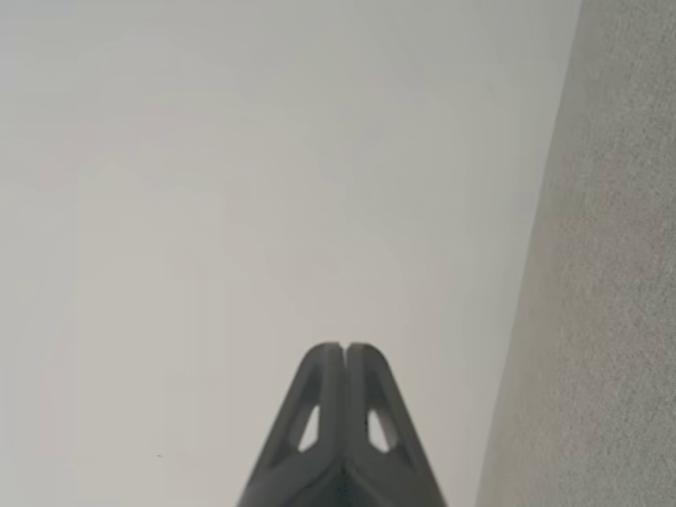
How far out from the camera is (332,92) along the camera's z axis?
1.662 ft

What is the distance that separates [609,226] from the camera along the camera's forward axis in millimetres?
299

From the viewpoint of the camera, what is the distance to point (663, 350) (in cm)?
24.8

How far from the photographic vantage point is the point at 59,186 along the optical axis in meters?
0.517

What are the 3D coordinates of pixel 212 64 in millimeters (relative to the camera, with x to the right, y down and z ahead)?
(-92, -137, 492)

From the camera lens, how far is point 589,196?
327 millimetres

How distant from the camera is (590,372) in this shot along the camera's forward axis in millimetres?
318

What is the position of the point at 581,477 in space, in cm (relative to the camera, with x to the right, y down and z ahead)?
(11.7, 10.9, 32.6)

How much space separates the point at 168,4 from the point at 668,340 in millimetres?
391

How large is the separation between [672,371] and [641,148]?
3.51 inches

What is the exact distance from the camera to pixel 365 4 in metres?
0.485

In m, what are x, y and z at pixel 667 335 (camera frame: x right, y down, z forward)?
(0.119, 0.030, 0.244)

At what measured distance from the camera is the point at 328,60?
0.498 meters

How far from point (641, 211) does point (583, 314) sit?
77 mm

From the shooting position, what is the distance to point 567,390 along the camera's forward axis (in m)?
0.356
